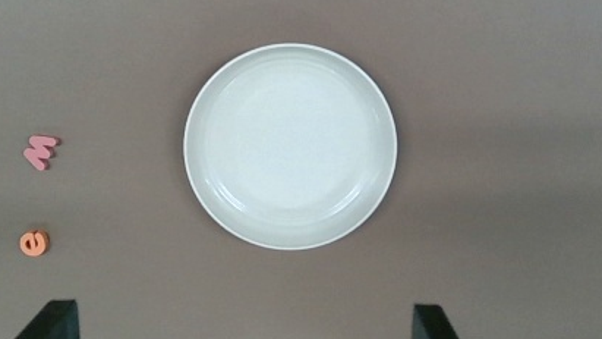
In this image, how far are the gripper's fingertips from the plate seen at (289,138)?
=> Measured from the fingertips, the plate seen at (289,138) is 0.385 m away.
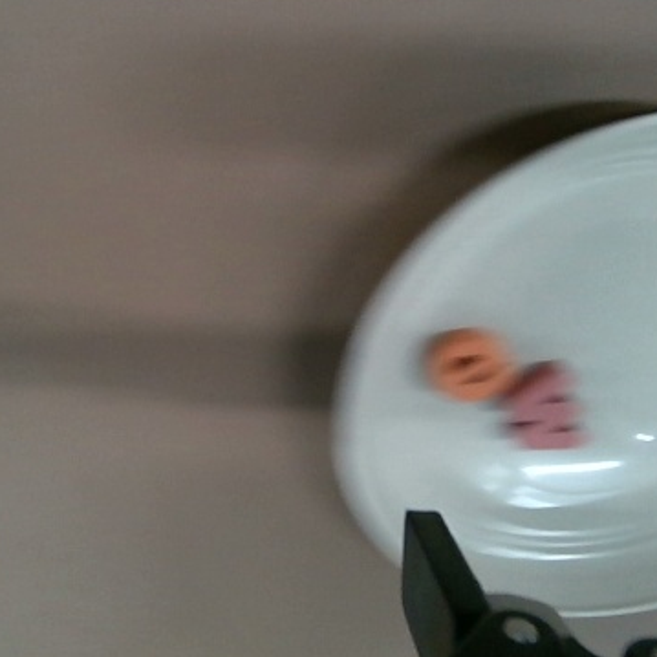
In this image, how far are the gripper's fingertips from the plate seen at (648,255)?
=> Measured from the fingertips, the plate seen at (648,255) is 0.167 m away.
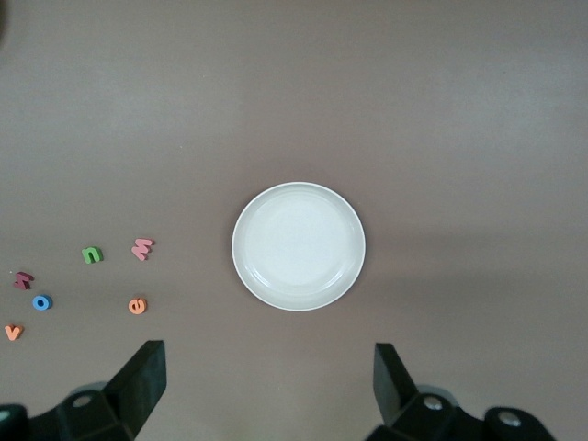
In this image, how far are the gripper's fingertips from the plate seen at (299,238)?
=> Measured from the fingertips, the plate seen at (299,238) is 0.386 m away.
